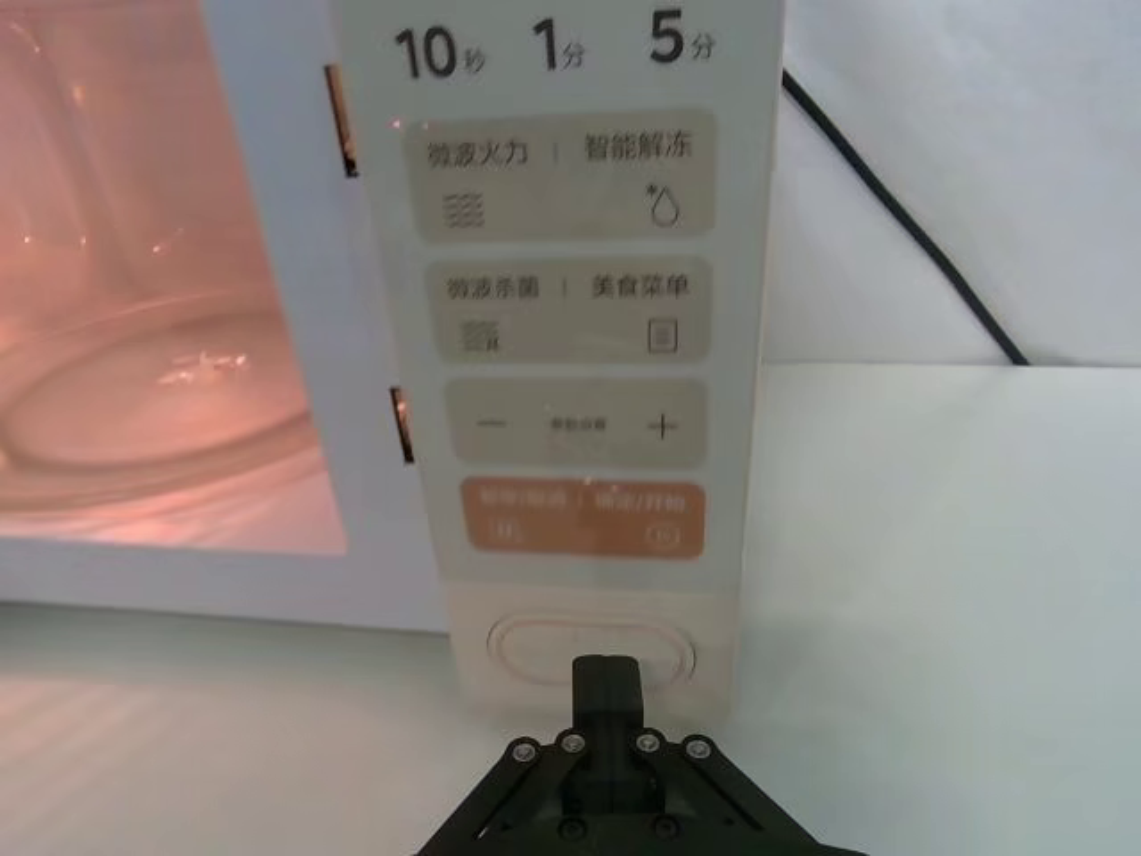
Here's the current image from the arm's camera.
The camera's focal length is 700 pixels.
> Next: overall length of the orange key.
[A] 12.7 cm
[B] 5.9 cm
B
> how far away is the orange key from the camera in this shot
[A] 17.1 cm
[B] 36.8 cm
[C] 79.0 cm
A
